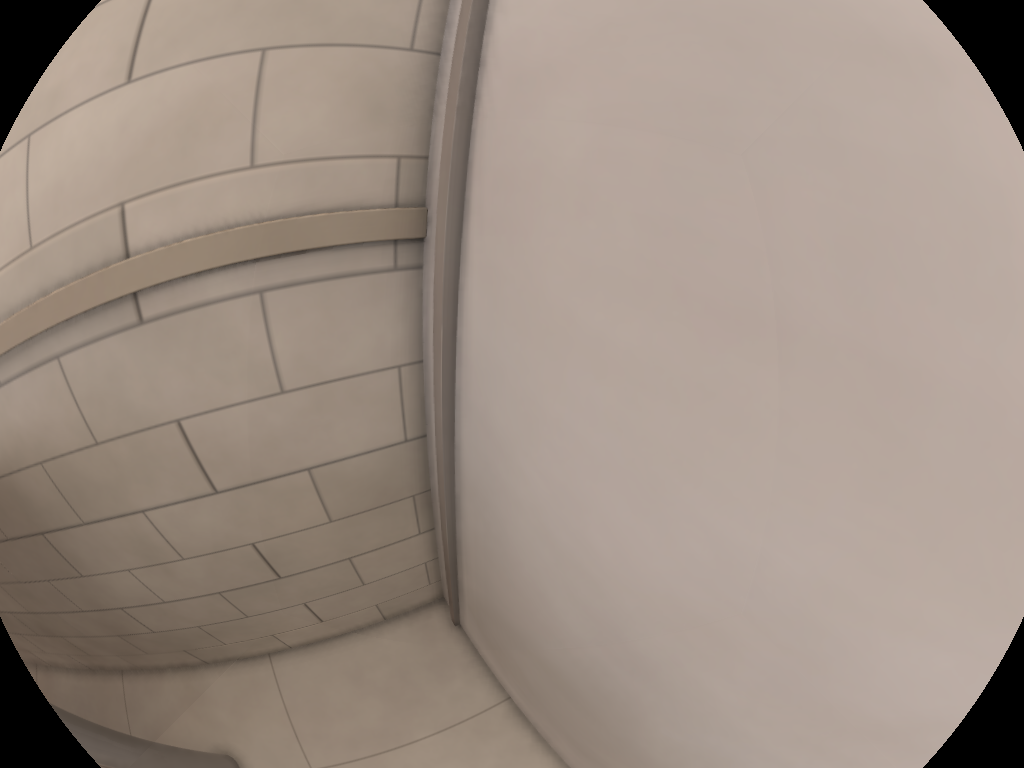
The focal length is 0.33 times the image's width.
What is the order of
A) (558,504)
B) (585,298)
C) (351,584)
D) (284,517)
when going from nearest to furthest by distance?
(585,298), (558,504), (284,517), (351,584)

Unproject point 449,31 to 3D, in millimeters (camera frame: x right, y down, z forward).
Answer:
(-56, -317, 182)

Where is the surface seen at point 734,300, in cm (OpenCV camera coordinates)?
(7.4, -2.8, 9.4)

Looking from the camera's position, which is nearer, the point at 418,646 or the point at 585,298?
the point at 585,298

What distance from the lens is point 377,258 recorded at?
28.7 cm

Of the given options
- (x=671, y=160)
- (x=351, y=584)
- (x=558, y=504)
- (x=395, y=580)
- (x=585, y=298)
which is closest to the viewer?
(x=671, y=160)

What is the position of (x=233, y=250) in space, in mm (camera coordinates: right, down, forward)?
(-229, -110, 197)

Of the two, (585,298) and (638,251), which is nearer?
(638,251)

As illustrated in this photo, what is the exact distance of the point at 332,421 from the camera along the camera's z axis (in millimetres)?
342

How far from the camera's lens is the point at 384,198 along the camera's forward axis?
10.26 inches

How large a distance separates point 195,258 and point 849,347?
0.39 m

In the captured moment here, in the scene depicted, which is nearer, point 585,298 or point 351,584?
point 585,298

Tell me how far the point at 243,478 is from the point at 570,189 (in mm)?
429

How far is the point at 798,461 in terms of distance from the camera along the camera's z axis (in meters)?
0.08

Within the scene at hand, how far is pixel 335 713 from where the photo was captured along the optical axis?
0.40 m

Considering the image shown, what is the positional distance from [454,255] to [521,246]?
81 mm

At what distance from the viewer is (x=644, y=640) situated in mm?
159

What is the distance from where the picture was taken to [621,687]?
0.608 feet

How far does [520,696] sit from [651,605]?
0.55 m

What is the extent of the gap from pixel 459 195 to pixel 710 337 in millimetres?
199

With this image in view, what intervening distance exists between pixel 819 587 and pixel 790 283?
0.11 meters

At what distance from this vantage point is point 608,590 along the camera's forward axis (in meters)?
0.18

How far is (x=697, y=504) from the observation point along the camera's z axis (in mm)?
121
